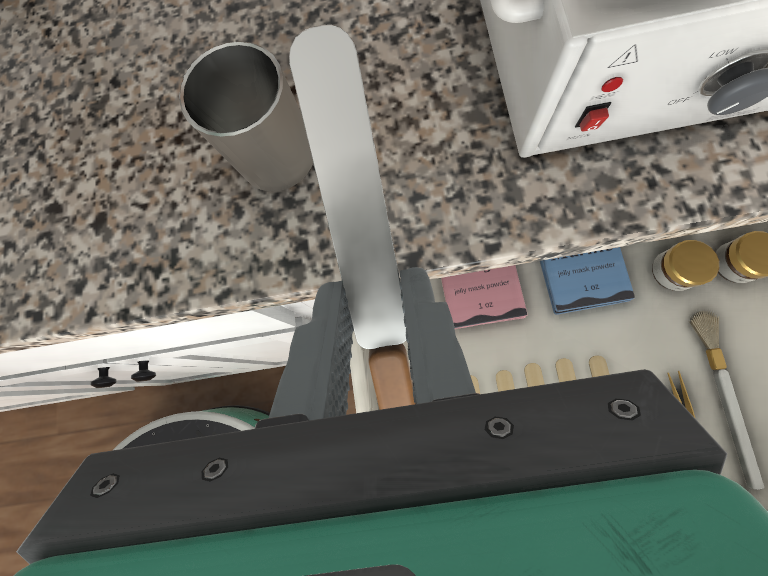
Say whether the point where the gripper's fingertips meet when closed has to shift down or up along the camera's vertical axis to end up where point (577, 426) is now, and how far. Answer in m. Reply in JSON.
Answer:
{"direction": "down", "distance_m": 0.019}

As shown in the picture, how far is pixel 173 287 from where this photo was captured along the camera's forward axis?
0.34 m

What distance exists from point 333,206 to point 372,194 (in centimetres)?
1.5

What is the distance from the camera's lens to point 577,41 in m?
0.21

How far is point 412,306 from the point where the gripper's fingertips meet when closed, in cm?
3.4

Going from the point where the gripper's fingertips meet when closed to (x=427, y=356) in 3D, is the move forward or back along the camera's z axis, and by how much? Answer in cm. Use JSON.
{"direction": "back", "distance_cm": 5.7}

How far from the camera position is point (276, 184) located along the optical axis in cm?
33.3

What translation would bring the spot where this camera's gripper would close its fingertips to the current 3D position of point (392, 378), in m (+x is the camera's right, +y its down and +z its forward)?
(0.007, 0.034, 0.001)

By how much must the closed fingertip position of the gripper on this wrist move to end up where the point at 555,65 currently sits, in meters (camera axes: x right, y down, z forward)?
(0.099, -0.128, 0.063)

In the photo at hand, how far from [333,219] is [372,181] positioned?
0.064 ft

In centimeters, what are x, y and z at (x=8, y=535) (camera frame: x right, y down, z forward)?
(-112.6, 74.2, 121.9)

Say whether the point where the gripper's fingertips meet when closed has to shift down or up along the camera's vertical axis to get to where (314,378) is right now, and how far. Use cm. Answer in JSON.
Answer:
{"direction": "down", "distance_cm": 2.1}

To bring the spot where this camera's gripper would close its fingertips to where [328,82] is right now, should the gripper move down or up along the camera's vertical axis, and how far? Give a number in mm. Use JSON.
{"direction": "up", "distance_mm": 70}

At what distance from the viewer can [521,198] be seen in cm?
32.1

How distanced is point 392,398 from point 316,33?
0.14m

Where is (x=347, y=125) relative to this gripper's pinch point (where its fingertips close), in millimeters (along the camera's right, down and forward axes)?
(-9, -58, -28)

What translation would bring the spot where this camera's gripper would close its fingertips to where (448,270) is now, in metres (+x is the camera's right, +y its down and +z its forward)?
(0.054, -0.017, 0.157)

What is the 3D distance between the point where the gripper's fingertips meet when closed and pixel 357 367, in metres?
0.24

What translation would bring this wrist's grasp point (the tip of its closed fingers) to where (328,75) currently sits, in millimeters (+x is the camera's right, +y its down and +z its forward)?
(-15, -72, -33)

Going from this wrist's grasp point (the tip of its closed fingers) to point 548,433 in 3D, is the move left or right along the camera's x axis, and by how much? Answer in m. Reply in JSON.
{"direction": "right", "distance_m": 0.030}
